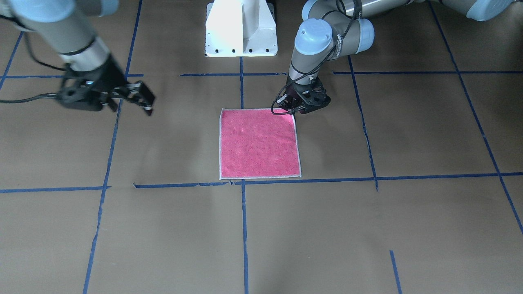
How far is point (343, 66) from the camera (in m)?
1.026
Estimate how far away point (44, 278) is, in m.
0.710
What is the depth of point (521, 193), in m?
0.854
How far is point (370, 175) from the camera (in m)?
0.864
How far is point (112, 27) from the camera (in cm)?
106.2
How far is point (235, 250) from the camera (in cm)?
75.6
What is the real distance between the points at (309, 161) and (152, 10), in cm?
85.7
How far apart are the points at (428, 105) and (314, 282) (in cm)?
70.9
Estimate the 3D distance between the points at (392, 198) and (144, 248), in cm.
71.9
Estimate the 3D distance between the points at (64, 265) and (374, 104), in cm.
103.3
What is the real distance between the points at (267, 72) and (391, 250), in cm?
68.5
